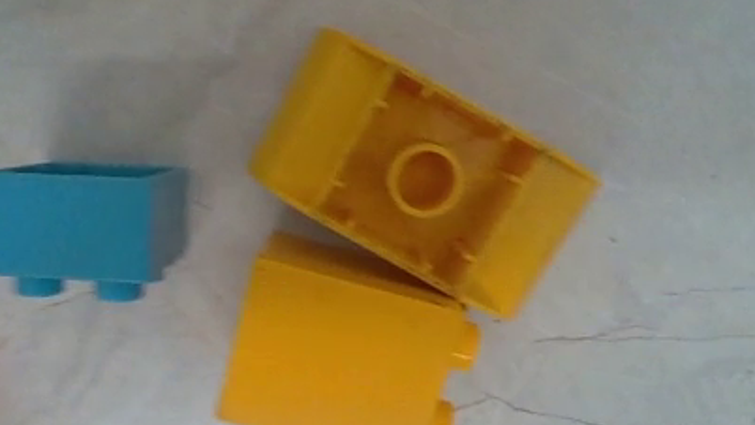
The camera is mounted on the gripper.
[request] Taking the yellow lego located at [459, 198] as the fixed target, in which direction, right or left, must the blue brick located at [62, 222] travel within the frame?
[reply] right
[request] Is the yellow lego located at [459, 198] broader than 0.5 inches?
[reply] Yes
